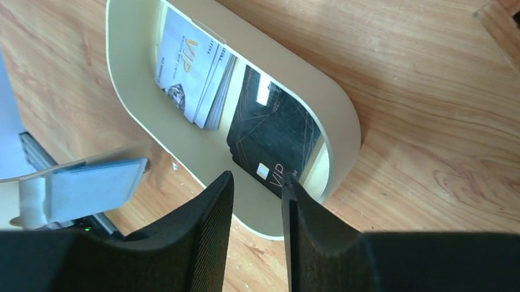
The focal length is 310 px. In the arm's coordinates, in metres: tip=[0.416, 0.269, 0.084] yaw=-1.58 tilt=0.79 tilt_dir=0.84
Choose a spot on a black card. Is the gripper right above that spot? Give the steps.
Black card: at (274, 131)
Going straight down, the gripper lands at: (308, 147)
Gap right in the picture ~ -0.025 m
Gap up in the picture ~ 0.005 m
Picture right, in the arm's axes = (cos(yaw), sin(yaw)) = (cos(-1.58), sin(-1.58)) = (-0.009, -1.000)
Picture up, in the arm's axes = (-sin(yaw), cos(yaw)) = (1.000, -0.009)
Move = gap right * picture right + gap up * picture up = -0.025 * (-0.009, -1.000) + 0.005 * (1.000, -0.009) = (0.005, 0.025) m
Target = tip + move = (0.416, 0.269) + (0.005, 0.025) = (0.421, 0.294) m
Length of the move = sqrt(0.005**2 + 0.025**2) = 0.025 m
Lined up (within 0.02 m)? 0.025 >= 0.02, so no
